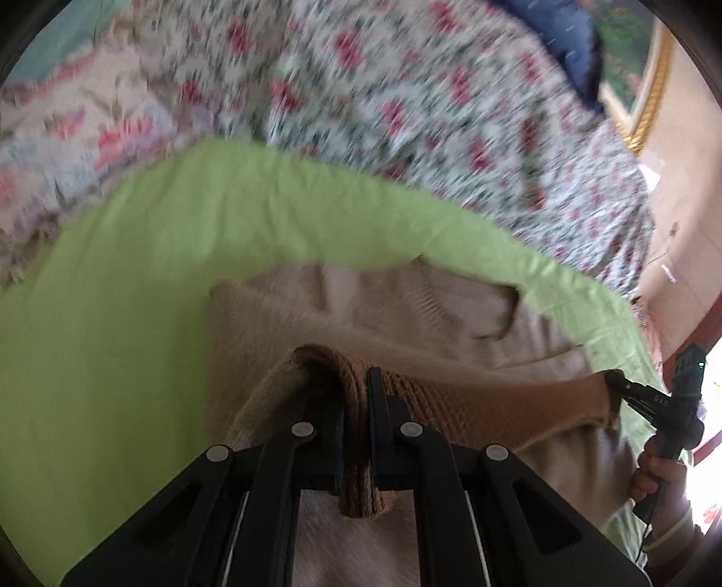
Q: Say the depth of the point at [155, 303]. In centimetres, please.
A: Approx. 17.3 centimetres.
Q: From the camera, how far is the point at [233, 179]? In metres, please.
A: Approx. 0.278 metres.
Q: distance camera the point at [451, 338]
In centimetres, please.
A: Approx. 26.6 centimetres.
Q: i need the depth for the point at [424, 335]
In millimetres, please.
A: Approx. 255 millimetres.
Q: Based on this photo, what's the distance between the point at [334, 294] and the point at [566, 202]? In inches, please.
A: Approx. 22.0 inches.
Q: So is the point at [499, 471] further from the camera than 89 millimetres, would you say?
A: No.
